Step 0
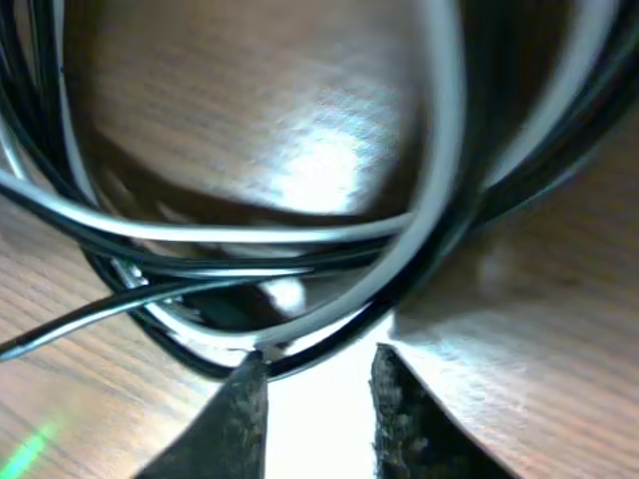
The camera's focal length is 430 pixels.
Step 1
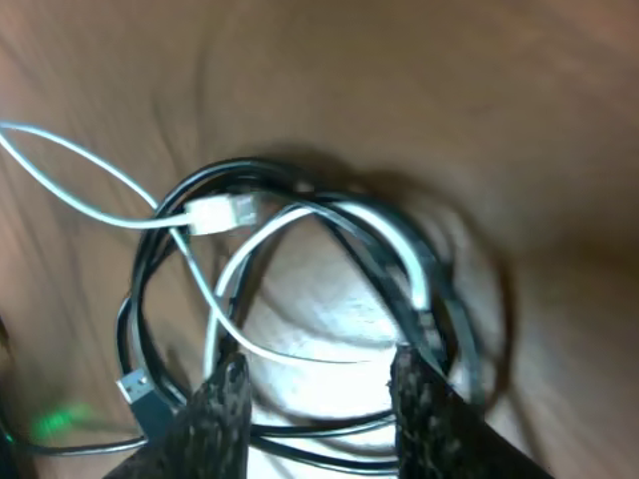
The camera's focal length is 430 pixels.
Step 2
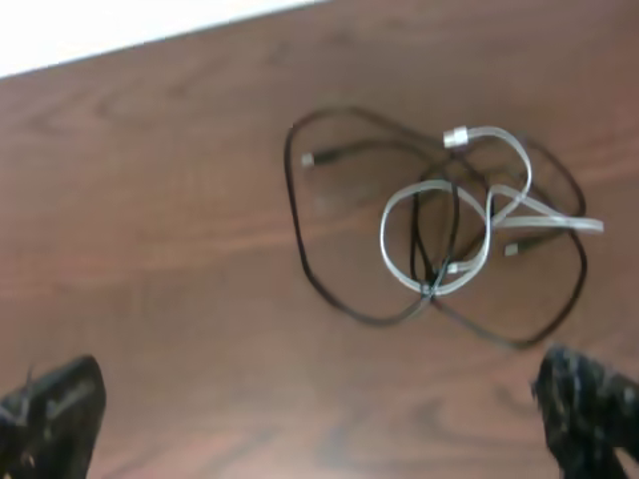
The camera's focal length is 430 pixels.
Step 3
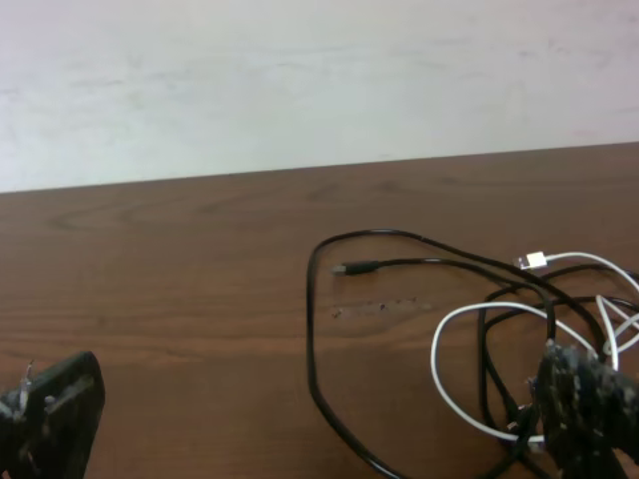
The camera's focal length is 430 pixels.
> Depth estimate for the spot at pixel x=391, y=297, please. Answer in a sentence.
The range from the camera to the spot at pixel x=391, y=297 is 0.365 metres.
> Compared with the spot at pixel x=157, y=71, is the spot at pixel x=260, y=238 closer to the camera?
Yes
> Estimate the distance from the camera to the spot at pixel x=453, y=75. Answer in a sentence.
As far as I can tell, the spot at pixel x=453, y=75 is 0.543 metres from the camera.
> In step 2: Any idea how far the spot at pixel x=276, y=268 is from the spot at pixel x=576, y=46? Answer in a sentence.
The spot at pixel x=276, y=268 and the spot at pixel x=576, y=46 sit about 0.448 metres from each other.
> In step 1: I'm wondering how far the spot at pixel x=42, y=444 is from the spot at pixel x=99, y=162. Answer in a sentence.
As the crow flies, the spot at pixel x=99, y=162 to the spot at pixel x=42, y=444 is 0.191 metres.
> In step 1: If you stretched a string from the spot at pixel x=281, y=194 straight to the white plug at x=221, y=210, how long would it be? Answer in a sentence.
The spot at pixel x=281, y=194 and the white plug at x=221, y=210 are 0.027 metres apart.
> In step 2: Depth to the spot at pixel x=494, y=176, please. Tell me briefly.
The depth of the spot at pixel x=494, y=176 is 0.474 metres.
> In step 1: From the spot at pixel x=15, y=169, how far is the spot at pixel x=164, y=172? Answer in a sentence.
The distance from the spot at pixel x=15, y=169 to the spot at pixel x=164, y=172 is 0.145 metres.
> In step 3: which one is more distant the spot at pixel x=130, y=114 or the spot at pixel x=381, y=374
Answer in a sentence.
Between the spot at pixel x=130, y=114 and the spot at pixel x=381, y=374, the object deeper in the scene is the spot at pixel x=130, y=114.
